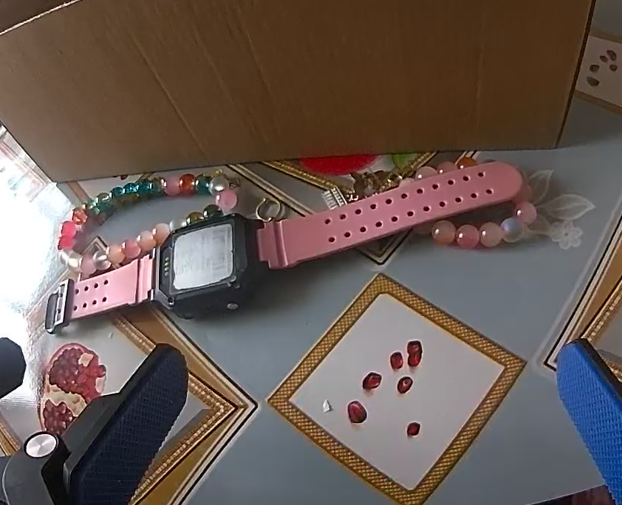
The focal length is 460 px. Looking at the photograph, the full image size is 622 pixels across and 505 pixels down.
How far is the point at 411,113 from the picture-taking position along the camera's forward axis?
0.186 m

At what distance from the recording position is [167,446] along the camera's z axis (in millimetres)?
163

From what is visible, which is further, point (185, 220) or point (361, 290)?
point (185, 220)

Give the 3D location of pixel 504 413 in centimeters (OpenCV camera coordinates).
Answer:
(6.5, 5.7, 14.1)

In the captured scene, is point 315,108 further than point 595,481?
Yes

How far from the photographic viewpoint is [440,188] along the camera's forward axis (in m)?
0.174

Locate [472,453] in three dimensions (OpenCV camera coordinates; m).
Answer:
(0.052, 0.069, 0.137)

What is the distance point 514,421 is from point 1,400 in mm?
240

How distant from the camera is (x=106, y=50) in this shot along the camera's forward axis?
0.557 ft

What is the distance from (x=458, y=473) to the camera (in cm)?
13.5

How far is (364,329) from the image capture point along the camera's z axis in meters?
0.171

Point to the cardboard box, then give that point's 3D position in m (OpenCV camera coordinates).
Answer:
(289, 49), at (-0.010, -0.080, 0.168)

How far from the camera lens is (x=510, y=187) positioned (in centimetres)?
16.7

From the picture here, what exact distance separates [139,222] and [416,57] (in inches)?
6.23

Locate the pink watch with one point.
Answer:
[245, 248]

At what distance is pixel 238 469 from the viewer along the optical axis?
155 millimetres

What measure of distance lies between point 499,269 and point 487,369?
0.041m

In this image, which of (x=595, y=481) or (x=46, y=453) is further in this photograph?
(x=595, y=481)

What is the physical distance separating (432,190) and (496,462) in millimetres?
106
